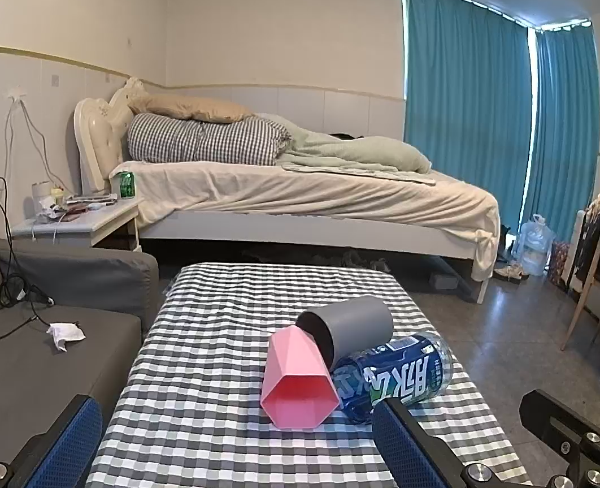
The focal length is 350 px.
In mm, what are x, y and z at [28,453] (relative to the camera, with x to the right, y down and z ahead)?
(-66, 50, 55)

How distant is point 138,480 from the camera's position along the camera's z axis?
198mm

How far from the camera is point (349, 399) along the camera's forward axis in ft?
0.952

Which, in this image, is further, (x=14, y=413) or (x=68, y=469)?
(x=14, y=413)

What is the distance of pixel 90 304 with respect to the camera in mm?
804

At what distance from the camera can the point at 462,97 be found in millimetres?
2912

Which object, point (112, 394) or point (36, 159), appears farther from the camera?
point (36, 159)

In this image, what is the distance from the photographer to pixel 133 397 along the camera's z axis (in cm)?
28.5

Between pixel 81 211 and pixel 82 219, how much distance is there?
93mm

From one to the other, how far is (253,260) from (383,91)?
6.639 feet

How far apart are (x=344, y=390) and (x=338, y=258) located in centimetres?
167.8

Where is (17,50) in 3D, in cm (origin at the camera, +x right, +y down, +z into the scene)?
(-101.2, -83.5, 86.5)

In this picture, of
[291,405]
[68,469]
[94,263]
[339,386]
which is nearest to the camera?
[68,469]

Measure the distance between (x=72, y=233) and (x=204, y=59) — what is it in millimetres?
2301

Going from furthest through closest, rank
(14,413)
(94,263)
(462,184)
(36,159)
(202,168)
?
(462,184), (202,168), (36,159), (94,263), (14,413)

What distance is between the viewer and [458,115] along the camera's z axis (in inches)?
116.63

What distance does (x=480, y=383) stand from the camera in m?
1.127

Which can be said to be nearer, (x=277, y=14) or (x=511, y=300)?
(x=511, y=300)

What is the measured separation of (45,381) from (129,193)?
100.9 centimetres

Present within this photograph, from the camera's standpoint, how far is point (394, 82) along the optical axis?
112.15 inches

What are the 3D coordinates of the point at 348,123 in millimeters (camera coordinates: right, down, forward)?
(446, -1051, 2902)

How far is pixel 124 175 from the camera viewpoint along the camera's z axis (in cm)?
131.6

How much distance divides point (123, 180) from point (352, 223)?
1022 mm
